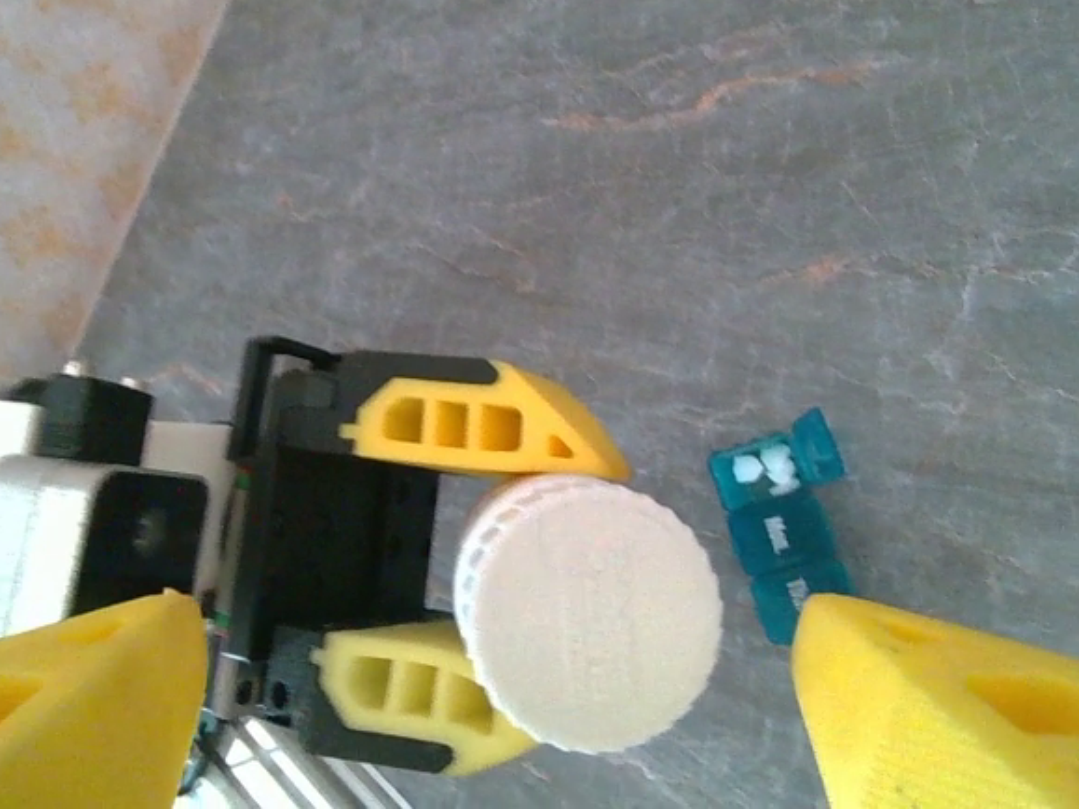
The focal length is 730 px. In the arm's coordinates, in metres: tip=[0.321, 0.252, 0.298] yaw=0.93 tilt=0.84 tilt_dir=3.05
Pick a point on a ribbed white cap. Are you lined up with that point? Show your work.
Ribbed white cap: pixel (587, 603)
Going straight down, the gripper lands at: (579, 611)
Error right in the picture ~ 0.000 m
Error up in the picture ~ 0.001 m
Picture right, in the arm's axes = (cos(yaw), sin(yaw)) = (cos(0.93), sin(0.93)) = (0.598, 0.802)
Picture up, in the arm's axes = (-sin(yaw), cos(yaw)) = (-0.802, 0.598)
Move = error right * picture right + error up * picture up = 0.000 * (0.598, 0.802) + 0.001 * (-0.802, 0.598) = (-0.001, 0.001) m
Target = tip + move = (0.321, 0.252) + (-0.001, 0.001) = (0.320, 0.253) m
Distance to move = sqrt((-0.001)**2 + 0.001**2) = 0.001 m
Lined up (within 0.02 m)? 0.001 < 0.02, so yes
